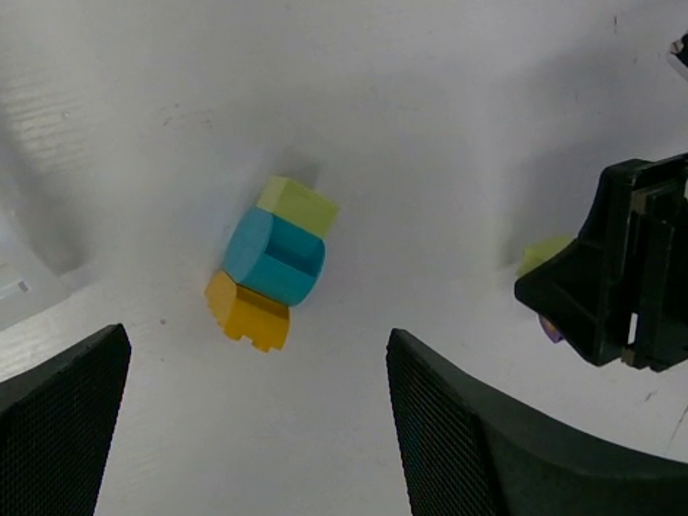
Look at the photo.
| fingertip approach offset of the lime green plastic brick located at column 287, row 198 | 12.3 centimeters |
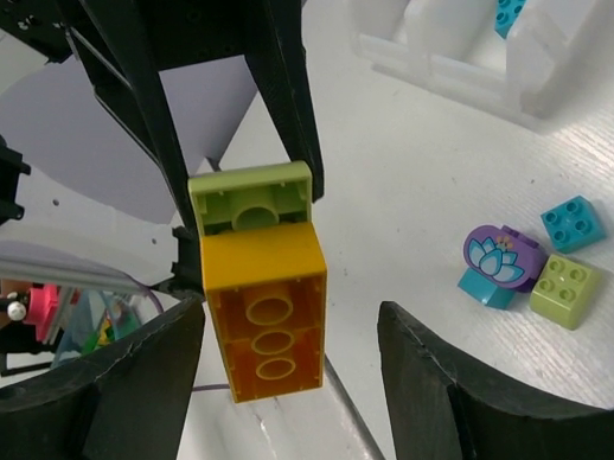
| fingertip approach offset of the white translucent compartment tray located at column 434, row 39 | 35.2 centimeters |
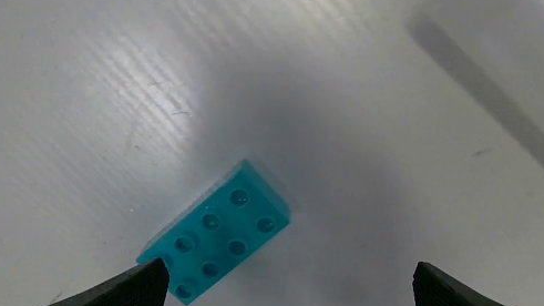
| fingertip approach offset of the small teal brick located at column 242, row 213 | 3.8 centimeters |
